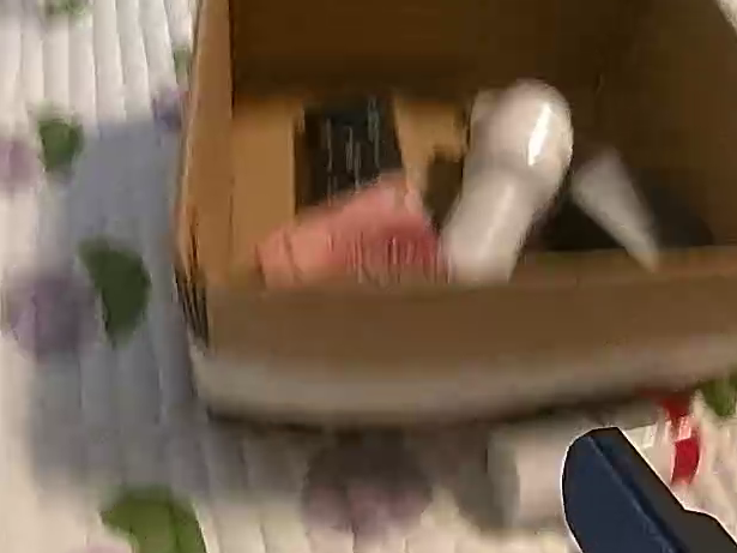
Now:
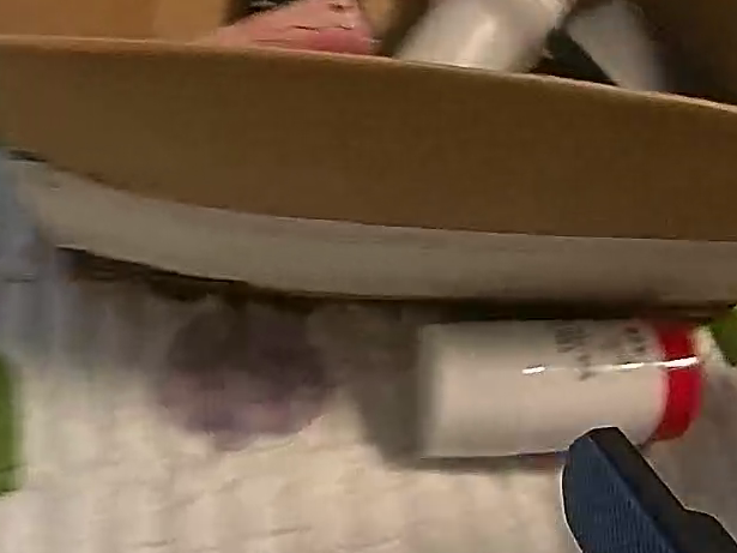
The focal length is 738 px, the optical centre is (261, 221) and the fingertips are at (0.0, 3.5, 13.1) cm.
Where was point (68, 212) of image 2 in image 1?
[224, 384]
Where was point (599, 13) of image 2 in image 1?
[592, 164]
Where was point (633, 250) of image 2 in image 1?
[641, 356]
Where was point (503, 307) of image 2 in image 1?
[550, 408]
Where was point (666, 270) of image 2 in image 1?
[667, 361]
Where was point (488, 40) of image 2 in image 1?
[510, 204]
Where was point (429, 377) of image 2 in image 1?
[503, 469]
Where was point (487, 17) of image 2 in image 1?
[508, 187]
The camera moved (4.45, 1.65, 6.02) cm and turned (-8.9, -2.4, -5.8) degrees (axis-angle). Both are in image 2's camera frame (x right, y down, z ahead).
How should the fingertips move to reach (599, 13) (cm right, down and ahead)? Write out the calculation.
In image 1: (592, 164)
Lens distortion: too large to triangulate
Depth ≈ 21.6 cm
Right of the camera ≈ 11.1 cm
Down from the camera ≈ -6.8 cm
From the fingertips = (right, down, depth) − fingertips = (11.1, -6.8, 21.6) − (0.0, 3.5, 13.1) = (11.1, -10.3, 8.5) cm
Is that point where the fingertips would close? no
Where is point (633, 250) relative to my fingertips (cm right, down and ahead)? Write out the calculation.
In image 1: (641, 356)
Lens distortion: too large to triangulate
Depth ≈ 15.8 cm
Right of the camera ≈ 8.8 cm
Down from the camera ≈ 0.7 cm
From the fingertips = (right, down, depth) − fingertips = (8.8, 0.7, 15.8) − (0.0, 3.5, 13.1) = (8.8, -2.8, 2.7) cm
Is that point where the fingertips would close? no
